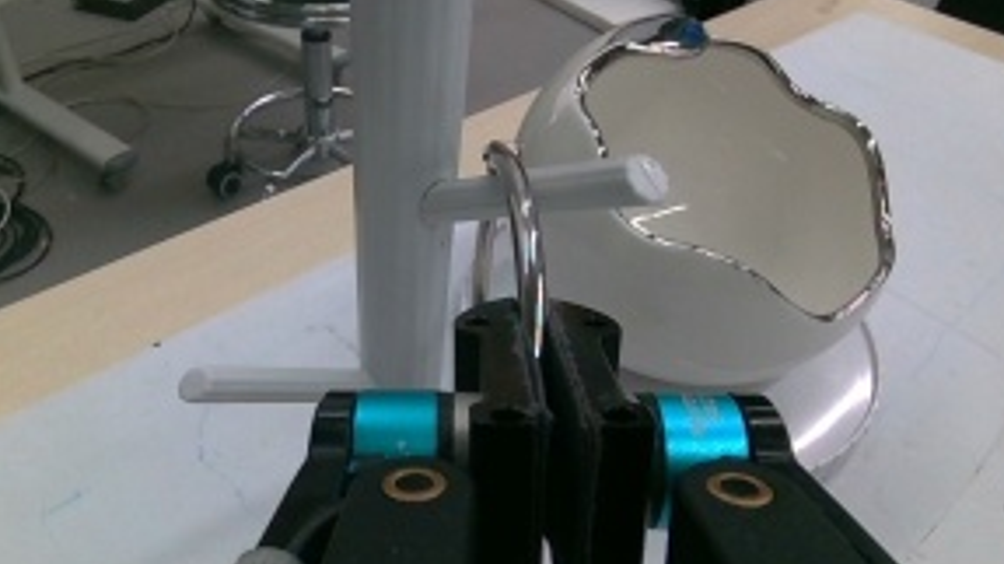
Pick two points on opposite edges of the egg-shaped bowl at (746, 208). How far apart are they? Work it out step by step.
Actual size ≈ 12.4 cm
Edge pixels: (560, 68), (841, 337)
Size in the image = √((841 - 560)² + (337 - 68)²) = 389 px
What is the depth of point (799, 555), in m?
0.062
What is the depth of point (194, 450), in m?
0.263
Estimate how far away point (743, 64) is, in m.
0.291
